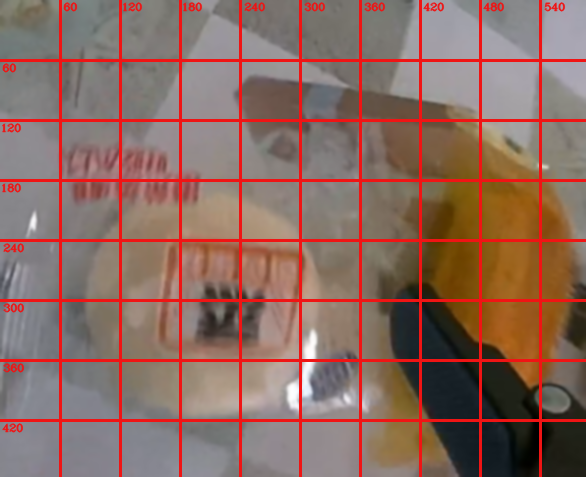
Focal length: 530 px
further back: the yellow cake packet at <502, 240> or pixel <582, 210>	Pixel <582, 210>.
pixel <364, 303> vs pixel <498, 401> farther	Pixel <364, 303>.
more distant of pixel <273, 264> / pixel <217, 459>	Pixel <217, 459>.
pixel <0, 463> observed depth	130 mm.
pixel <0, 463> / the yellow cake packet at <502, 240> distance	158 mm.
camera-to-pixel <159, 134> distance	154 mm.
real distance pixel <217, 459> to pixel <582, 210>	176 mm.
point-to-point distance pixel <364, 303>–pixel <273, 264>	66 mm.
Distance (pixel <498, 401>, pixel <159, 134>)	119 mm.
